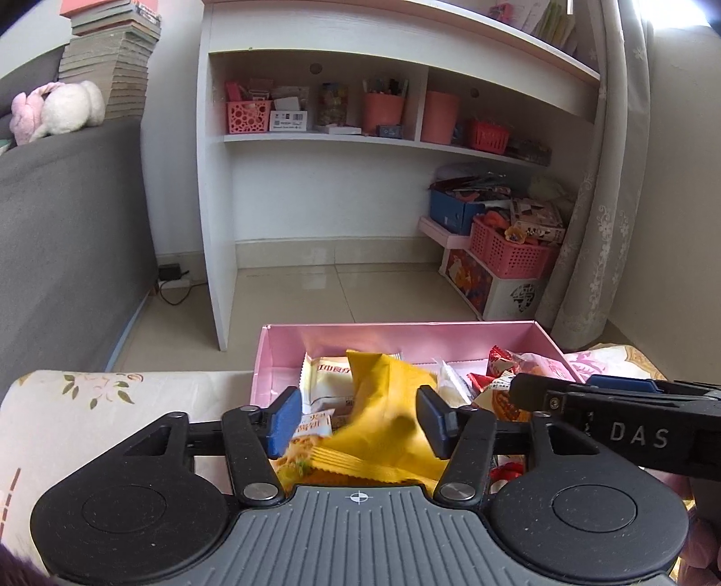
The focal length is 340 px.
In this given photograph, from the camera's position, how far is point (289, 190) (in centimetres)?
96.0

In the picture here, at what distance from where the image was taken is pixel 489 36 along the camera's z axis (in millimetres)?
442

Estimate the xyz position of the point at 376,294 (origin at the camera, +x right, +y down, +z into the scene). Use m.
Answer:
(0.047, -0.054, 1.012)

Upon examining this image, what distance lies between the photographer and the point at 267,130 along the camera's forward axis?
727 mm

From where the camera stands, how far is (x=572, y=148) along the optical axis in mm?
766

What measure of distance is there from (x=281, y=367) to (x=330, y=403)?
0.224 feet

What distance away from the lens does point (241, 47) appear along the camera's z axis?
395 mm

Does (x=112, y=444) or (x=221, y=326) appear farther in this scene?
(x=221, y=326)

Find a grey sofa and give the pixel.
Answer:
[68, 226]

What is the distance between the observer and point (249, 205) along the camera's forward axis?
953mm

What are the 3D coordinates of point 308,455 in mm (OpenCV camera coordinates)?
(-28, 76, 166)

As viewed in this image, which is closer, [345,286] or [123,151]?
[123,151]

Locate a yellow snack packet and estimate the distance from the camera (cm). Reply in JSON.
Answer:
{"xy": [388, 406], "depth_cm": 17.1}

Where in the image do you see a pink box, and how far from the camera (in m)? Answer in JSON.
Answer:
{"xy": [325, 338], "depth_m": 0.268}

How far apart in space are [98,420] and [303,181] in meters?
0.897

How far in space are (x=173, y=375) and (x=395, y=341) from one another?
0.194 metres

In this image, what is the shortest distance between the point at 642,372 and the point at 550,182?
71.8cm

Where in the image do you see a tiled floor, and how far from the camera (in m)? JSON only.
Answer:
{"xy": [316, 289], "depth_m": 1.006}

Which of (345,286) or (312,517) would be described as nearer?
(312,517)

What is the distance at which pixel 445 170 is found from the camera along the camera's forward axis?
1012 millimetres

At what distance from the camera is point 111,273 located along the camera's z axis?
1.904 ft
